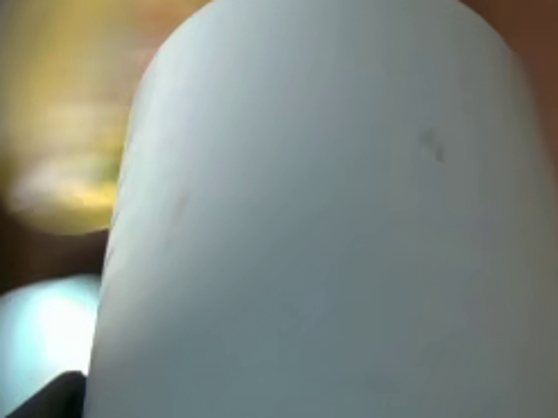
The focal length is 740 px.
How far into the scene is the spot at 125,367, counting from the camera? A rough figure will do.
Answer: about 80 millimeters
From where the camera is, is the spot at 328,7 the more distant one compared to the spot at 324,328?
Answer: yes
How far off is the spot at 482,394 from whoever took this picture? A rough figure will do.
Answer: about 69 millimeters
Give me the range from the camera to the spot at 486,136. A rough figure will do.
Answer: about 88 millimeters
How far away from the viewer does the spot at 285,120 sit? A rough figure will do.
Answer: about 84 millimeters
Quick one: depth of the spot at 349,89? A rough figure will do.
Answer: about 86 millimeters
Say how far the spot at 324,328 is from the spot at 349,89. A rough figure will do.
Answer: about 30 millimeters
